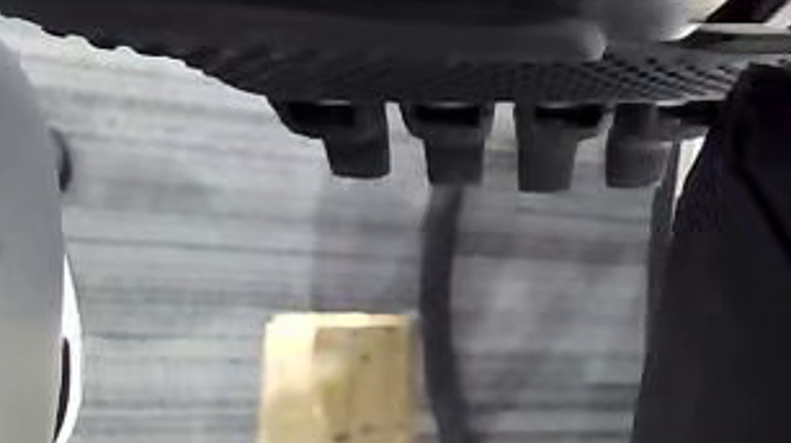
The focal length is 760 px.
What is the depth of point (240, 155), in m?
0.58
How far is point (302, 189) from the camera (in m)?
0.60
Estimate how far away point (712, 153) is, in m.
0.06
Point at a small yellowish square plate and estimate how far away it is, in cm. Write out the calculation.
Location: (338, 372)
Opposite edges: (261, 395), (413, 395)
Size in pixels = 413 − 261 = 152 px
Actual size ≈ 11.9 cm
Depth = focal length × actual size ÷ size in pixels = 760 × 11.9 ÷ 152 = 59.5 cm
